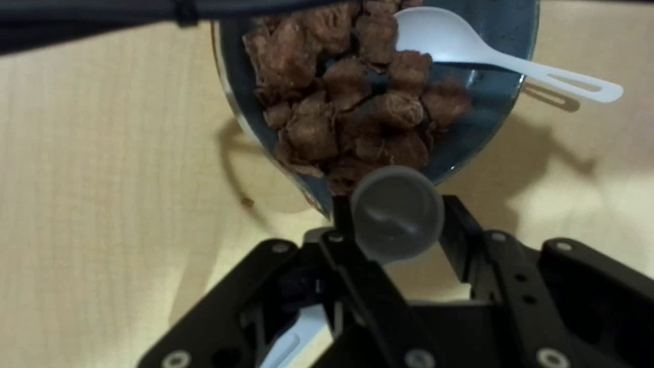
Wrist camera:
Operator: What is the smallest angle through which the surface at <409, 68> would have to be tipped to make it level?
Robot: 2 degrees
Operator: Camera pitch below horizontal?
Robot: 64 degrees
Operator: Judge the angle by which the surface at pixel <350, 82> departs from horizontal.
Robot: 8 degrees
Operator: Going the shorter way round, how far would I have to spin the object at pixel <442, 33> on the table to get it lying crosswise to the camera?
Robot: 14 degrees
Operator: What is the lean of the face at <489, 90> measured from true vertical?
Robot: 33 degrees
